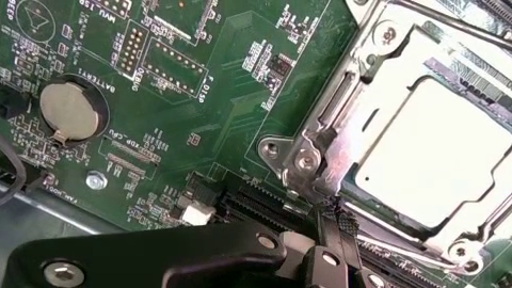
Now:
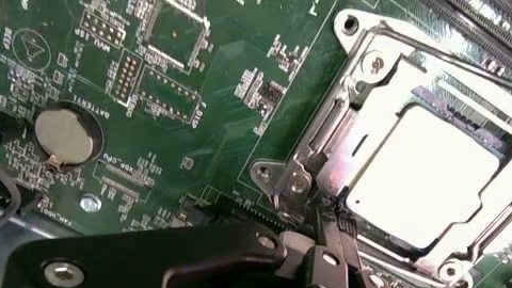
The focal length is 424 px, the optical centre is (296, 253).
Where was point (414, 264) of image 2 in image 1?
[423, 243]
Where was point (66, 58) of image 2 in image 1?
[71, 29]
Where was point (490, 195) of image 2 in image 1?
[502, 173]
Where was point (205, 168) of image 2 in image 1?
[212, 144]
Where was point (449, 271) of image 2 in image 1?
[459, 251]
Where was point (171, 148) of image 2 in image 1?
[177, 124]
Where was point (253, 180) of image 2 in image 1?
[260, 157]
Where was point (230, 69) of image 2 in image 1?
[238, 41]
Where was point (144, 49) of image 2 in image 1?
[150, 20]
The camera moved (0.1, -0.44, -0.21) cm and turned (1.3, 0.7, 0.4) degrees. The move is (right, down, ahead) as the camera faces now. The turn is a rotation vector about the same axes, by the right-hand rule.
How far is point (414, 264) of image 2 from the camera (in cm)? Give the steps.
In image 1: (423, 243)
Lens distortion: small
Without the rotation = (423, 243) rotated by (-1.3, -0.7, -0.4) degrees = (417, 252)
Parallax in y = 252 - 264 = -12 px
Pixels from centre = 252 - 253 = -1 px
Depth = (focal length * move down - pixels from centre * move ahead) / parallax = (424 * (-0.44) - (-1) * (-0.21)) / (-12) = (-186.56 - 0.21) / (-12) = -186.77 / (-12) = 15.6 cm
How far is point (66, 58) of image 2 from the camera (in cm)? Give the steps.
In image 1: (71, 29)
Lens distortion: small
Without the rotation = (71, 29) rotated by (-1.3, -0.7, -0.4) degrees = (65, 41)
Parallax in y = 41 - 58 = -17 px
Pixels from centre = 41 - 253 = -212 px
Depth = (focal length * move down - pixels from centre * move ahead) / parallax = (424 * (-0.44) - (-212) * (-0.21)) / (-17) = (-186.56 - 44.52) / (-17) = -231.08 / (-17) = 13.6 cm
